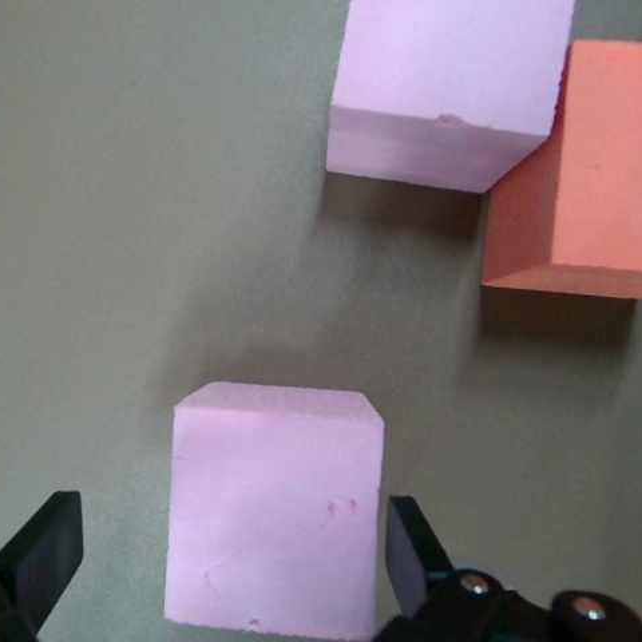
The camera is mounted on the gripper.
With the camera looking straight north, which compass direction, west or east, leads from the pink block seen at (277,467) toward the red block seen at (591,217)? East.
Sweeping your eyes left to right across the picture, which one do you see second, the pink block seen at (277,467) or the red block seen at (591,217)? The red block.
